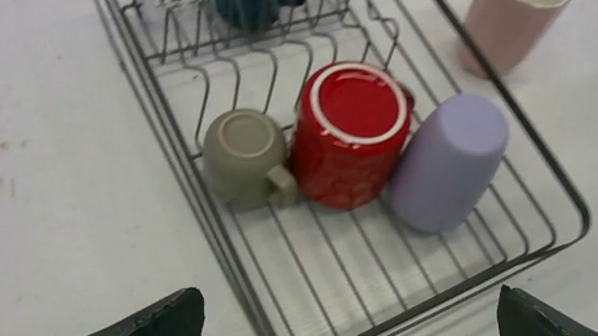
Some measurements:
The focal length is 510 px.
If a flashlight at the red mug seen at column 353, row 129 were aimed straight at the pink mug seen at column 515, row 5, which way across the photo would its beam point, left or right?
right
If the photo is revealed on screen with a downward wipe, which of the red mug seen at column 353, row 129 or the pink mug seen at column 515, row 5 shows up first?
the pink mug
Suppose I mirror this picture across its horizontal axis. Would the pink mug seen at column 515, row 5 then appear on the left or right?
right
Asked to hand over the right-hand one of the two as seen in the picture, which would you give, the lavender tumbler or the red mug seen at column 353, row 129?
the lavender tumbler
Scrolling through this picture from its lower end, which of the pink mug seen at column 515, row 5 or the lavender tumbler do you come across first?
the lavender tumbler
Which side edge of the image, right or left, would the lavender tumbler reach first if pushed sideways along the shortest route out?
right
